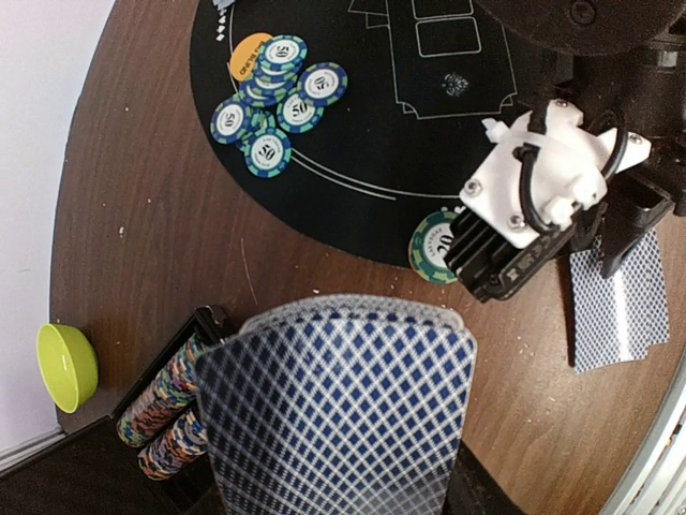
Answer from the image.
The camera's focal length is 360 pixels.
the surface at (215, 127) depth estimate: 264 mm.
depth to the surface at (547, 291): 220 mm.
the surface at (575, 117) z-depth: 124 mm.
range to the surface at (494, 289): 120 mm.
